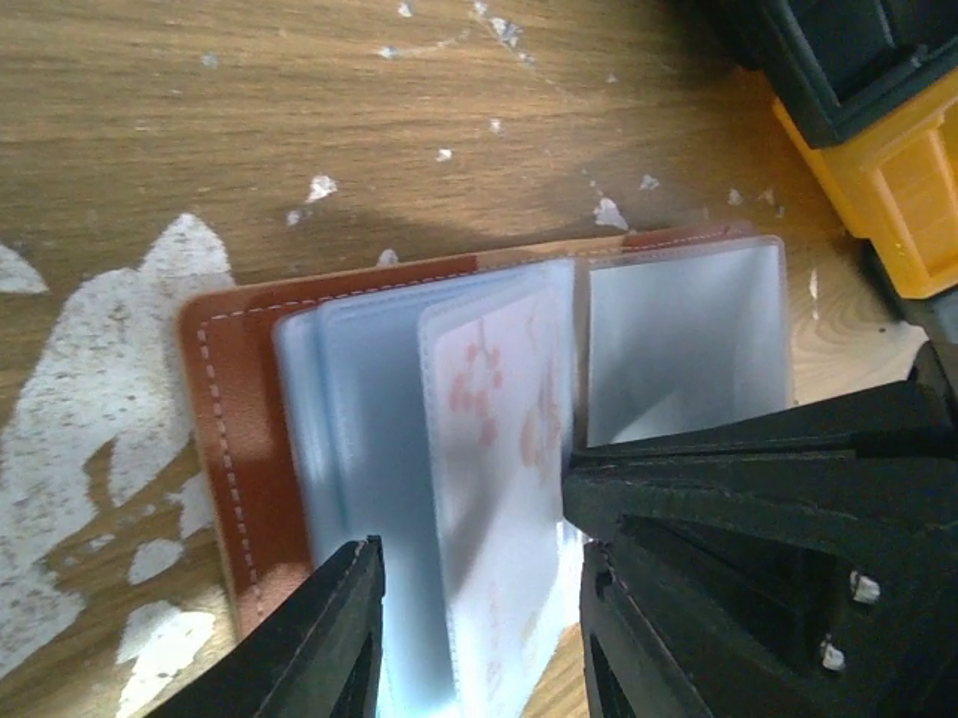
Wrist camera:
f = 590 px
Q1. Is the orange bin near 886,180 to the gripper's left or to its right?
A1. right

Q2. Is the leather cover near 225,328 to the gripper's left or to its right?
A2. left

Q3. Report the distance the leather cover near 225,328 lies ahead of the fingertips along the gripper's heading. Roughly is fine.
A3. 14 millimeters

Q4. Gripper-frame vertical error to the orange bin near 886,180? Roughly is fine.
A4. up: 46 millimeters

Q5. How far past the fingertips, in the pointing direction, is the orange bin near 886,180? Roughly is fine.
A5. 116 millimeters

